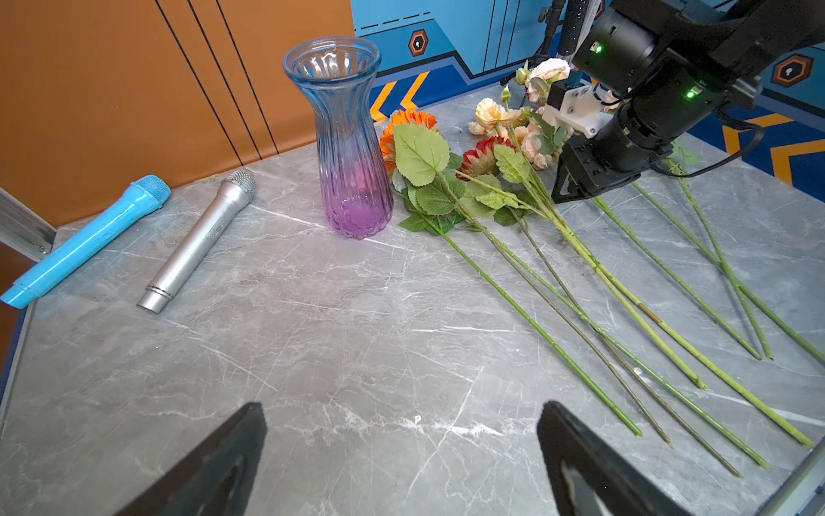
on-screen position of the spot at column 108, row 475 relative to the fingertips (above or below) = below
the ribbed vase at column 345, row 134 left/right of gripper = left
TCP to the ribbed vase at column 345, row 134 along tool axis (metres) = 0.280
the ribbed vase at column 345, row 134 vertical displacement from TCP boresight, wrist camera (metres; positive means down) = -0.053
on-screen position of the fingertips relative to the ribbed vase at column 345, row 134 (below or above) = below
